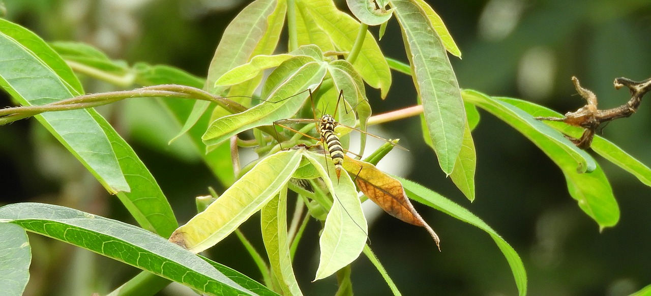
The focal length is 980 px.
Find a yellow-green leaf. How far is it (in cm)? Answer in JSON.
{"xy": [238, 202], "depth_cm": 25.1}
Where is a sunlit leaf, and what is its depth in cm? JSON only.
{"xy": [562, 156], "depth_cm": 34.7}
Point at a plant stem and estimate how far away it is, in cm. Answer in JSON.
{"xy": [256, 258], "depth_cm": 31.4}
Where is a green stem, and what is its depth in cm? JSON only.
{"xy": [357, 43], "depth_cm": 28.8}
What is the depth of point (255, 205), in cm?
25.1
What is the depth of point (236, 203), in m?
0.251
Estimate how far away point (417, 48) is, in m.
0.273
